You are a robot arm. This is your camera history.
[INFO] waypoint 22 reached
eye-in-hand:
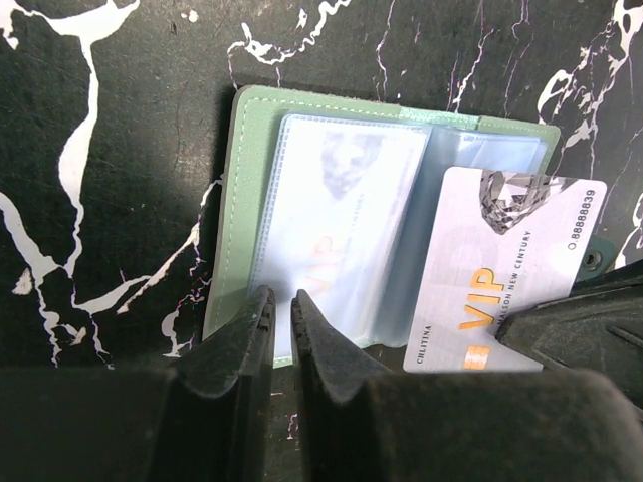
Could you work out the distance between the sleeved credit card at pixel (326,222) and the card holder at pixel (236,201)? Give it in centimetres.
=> Around 3.3 centimetres.
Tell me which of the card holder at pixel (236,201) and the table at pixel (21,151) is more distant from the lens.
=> The card holder.
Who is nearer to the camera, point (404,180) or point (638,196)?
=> Point (404,180).
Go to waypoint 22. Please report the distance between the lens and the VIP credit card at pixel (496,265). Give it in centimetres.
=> Around 16.2 centimetres.
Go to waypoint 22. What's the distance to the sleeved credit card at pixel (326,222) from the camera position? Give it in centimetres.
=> Around 14.7 centimetres.
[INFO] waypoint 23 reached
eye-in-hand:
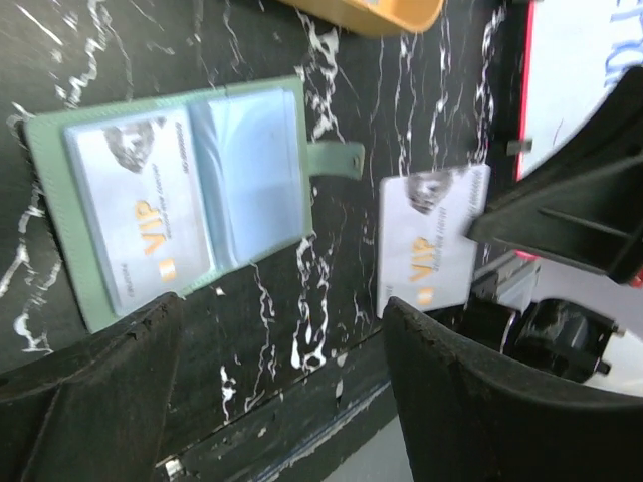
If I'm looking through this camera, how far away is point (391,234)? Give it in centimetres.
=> Around 22.0 centimetres.
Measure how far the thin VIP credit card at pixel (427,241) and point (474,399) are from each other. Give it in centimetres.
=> Around 15.4 centimetres.
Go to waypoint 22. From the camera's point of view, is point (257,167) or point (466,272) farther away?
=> Point (466,272).
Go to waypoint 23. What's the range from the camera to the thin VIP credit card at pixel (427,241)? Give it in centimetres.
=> Around 22.6 centimetres.
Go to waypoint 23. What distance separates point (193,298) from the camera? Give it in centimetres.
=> Around 24.6 centimetres.
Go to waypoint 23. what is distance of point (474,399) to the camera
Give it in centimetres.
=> Around 7.7 centimetres.
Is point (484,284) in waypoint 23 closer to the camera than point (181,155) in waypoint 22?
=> Nope.
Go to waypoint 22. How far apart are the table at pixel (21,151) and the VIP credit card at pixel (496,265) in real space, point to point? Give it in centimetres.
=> Around 15.2 centimetres.
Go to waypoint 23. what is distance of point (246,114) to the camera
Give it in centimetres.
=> Around 23.3 centimetres.
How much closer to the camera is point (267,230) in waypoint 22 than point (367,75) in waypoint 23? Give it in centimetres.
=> 18.2 centimetres.
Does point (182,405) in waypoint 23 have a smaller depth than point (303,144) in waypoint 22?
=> Nope.
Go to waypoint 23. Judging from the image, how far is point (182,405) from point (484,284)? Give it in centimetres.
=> Around 45.3 centimetres.
